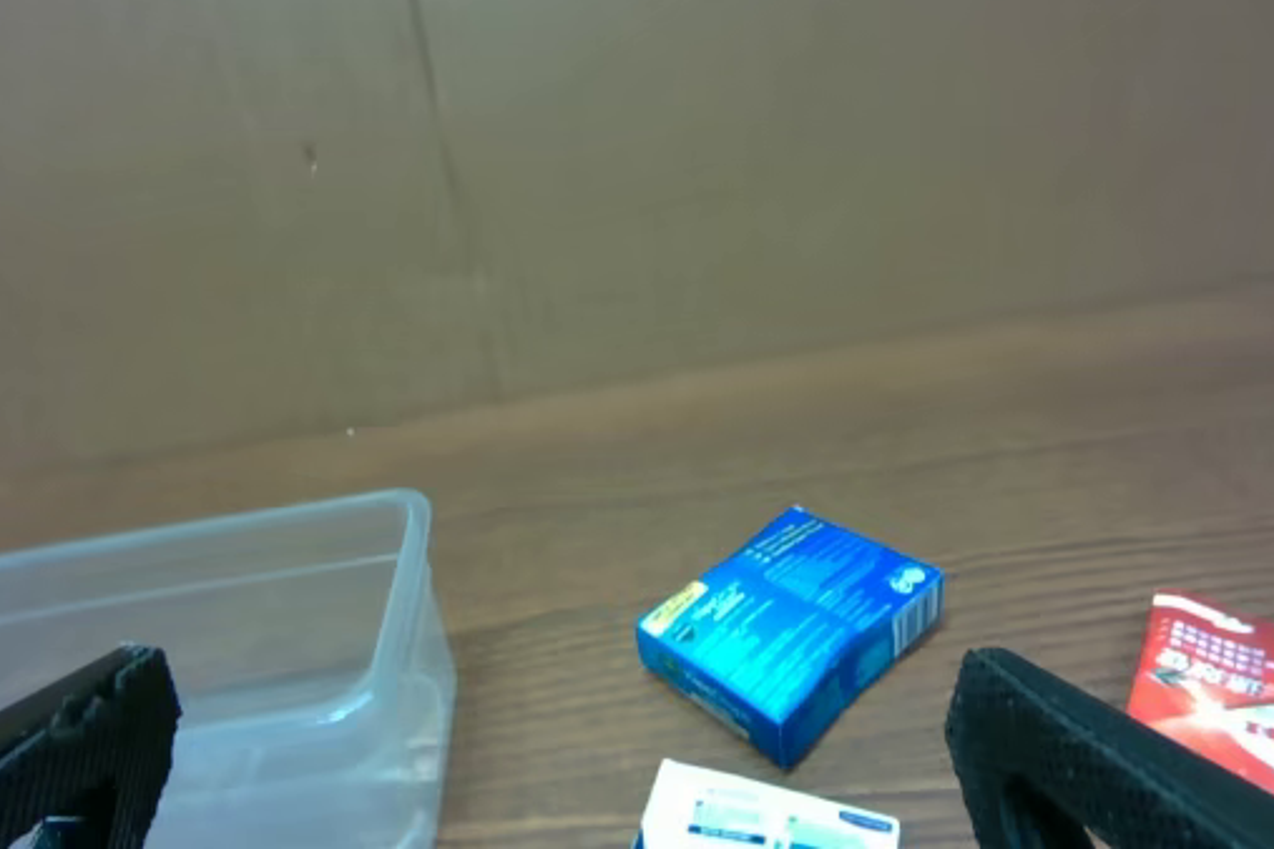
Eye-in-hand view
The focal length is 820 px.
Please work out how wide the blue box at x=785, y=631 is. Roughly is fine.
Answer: The blue box at x=785, y=631: about 3 inches.
